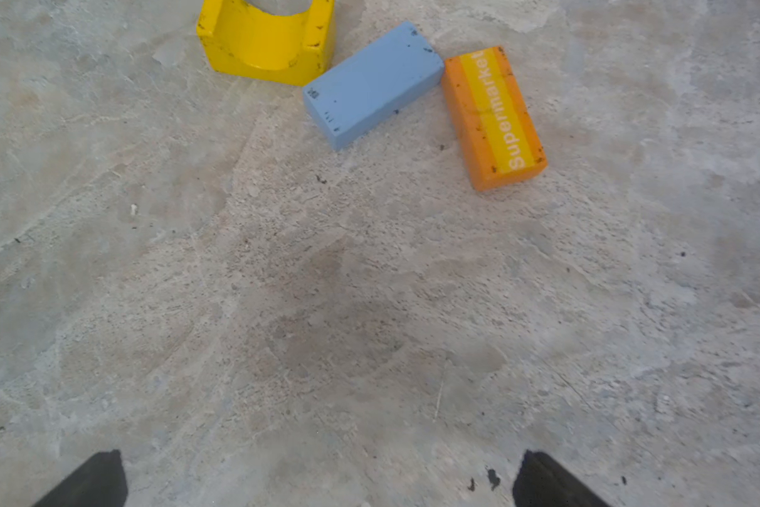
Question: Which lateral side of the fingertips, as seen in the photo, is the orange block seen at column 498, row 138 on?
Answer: right

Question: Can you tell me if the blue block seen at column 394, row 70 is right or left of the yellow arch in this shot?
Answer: right

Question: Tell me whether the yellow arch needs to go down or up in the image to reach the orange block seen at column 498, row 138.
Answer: down

